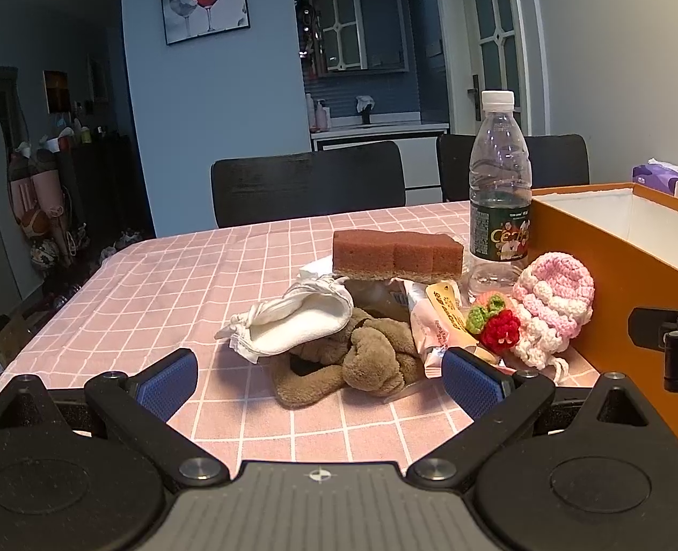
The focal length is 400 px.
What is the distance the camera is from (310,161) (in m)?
0.826

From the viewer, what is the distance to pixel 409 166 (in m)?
2.144

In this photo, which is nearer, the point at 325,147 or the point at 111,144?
the point at 325,147

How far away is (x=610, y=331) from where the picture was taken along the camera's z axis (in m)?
0.270

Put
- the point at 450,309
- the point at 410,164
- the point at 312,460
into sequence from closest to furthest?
1. the point at 312,460
2. the point at 450,309
3. the point at 410,164

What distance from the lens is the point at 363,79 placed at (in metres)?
2.376

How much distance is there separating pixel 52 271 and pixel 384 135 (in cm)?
241.3

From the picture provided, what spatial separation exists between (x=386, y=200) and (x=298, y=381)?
60.1 cm

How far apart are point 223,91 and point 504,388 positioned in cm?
204.5

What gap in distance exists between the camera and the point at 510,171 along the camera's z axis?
0.341 meters

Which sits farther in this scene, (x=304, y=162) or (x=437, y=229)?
(x=304, y=162)

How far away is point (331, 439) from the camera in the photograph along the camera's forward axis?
272 mm

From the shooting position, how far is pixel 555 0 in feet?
3.087

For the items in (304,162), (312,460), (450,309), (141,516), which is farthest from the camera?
(304,162)

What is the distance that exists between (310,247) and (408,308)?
0.329 m

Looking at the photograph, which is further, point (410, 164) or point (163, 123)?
point (410, 164)

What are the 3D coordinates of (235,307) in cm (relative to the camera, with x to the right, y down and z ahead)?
(-12.5, 3.9, 47.4)

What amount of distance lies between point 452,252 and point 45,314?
258.6 centimetres

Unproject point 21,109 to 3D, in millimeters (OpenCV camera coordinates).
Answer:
(-2316, -1193, 2071)

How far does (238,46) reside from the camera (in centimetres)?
171.9

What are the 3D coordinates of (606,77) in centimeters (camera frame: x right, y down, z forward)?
(77.4, -54.9, 85.6)

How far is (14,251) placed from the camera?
205.8cm

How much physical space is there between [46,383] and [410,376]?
0.368m
